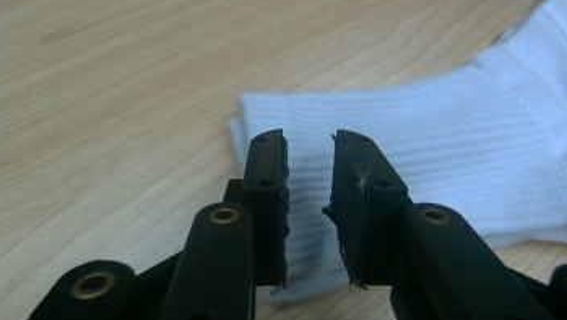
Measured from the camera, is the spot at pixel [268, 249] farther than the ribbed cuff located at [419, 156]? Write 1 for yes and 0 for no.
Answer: 0
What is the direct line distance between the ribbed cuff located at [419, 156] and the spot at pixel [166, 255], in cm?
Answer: 10.1 cm
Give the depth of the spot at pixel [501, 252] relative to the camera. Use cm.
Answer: 12.3 cm
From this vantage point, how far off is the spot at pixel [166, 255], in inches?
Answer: 4.9 in
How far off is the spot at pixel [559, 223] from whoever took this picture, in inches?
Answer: 4.8 in
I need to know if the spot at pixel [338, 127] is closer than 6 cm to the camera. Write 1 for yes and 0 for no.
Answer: 0
